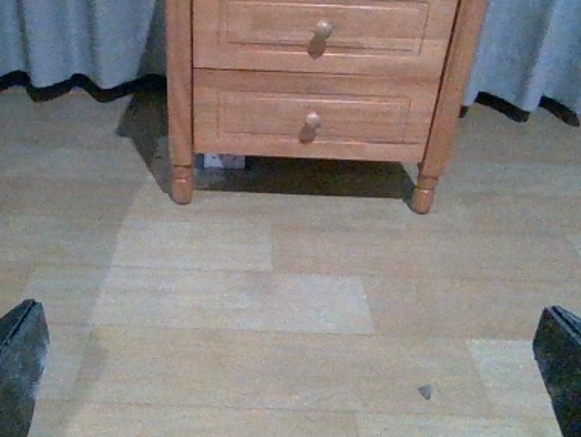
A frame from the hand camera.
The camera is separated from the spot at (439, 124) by 94.2 centimeters.
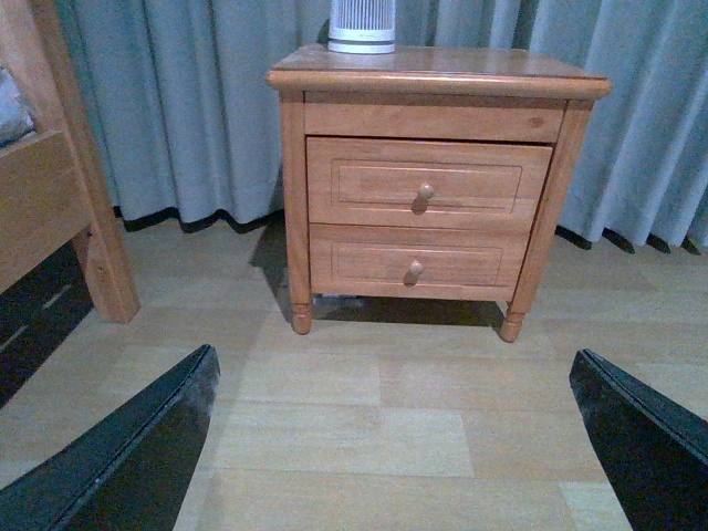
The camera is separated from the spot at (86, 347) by 79.4 centimeters.
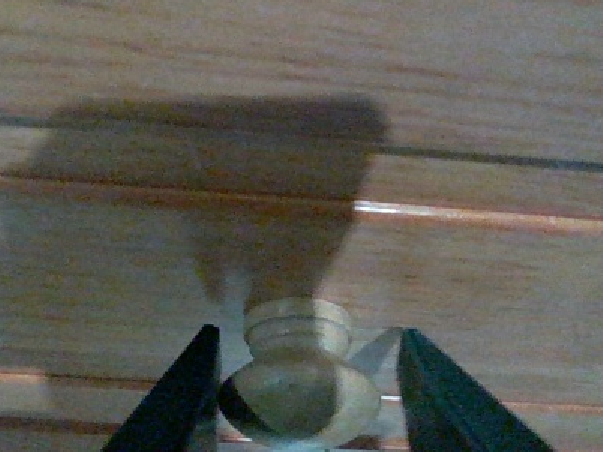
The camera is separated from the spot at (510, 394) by 12.8 centimeters.
